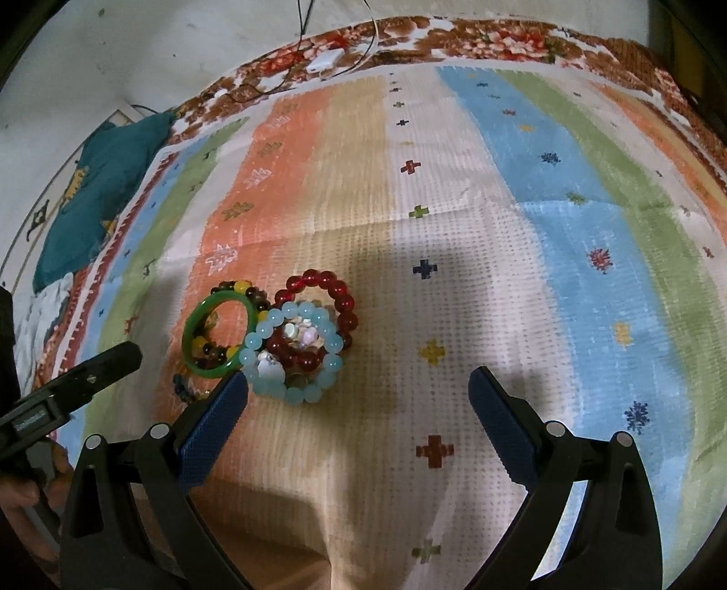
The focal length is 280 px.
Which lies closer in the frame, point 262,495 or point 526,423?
point 526,423

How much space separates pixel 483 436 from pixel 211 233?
1.047 feet

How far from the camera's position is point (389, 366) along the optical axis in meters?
0.163

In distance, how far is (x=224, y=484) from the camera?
14.4 cm

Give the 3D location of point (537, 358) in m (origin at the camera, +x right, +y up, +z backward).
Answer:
(0.102, -0.036, -0.138)

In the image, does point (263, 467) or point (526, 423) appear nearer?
point (526, 423)

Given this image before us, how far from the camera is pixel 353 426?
0.149m

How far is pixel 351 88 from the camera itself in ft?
1.303

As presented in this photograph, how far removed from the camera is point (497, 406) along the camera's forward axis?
83 millimetres

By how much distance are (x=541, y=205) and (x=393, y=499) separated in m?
0.234

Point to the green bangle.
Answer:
[218,334]

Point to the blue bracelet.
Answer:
(293, 352)

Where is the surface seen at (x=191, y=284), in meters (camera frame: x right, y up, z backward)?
(-0.175, 0.013, -0.248)

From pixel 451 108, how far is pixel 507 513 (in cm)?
41.3

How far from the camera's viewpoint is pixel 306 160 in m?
0.304

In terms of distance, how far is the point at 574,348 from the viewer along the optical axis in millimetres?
133

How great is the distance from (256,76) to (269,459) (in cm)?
90.8

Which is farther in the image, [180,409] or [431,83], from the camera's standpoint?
[431,83]

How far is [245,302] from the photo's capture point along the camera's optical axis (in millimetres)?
206
